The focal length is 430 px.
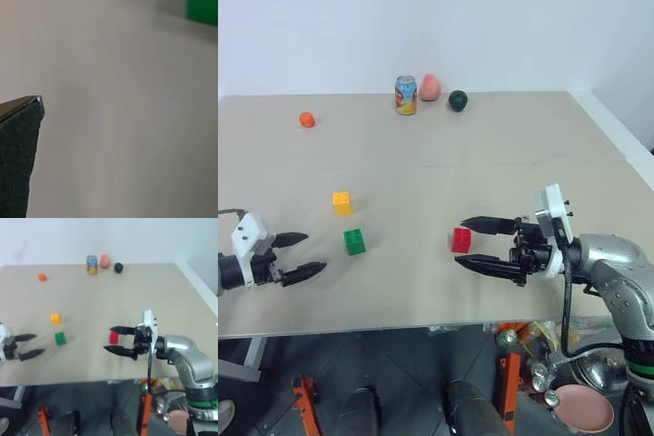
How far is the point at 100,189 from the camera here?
0.122 meters

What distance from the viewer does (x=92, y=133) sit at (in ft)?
0.434

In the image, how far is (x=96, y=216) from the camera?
11.8 cm

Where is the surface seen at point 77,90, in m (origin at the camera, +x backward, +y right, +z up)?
(-0.143, -0.010, 0.006)

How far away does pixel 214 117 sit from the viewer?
5.17 inches

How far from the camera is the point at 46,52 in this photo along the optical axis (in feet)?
0.512

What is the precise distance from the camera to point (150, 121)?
0.133m

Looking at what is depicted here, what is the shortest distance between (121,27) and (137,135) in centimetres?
4.7

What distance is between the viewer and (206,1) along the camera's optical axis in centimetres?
14.2

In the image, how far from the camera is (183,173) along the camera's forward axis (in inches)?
4.82

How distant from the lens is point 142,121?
5.25 inches

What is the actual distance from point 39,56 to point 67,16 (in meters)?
0.022

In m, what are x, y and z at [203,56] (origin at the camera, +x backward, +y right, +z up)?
(-0.146, 0.033, 0.018)

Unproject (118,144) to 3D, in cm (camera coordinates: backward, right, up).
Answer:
(-13.0, 0.3, -1.1)
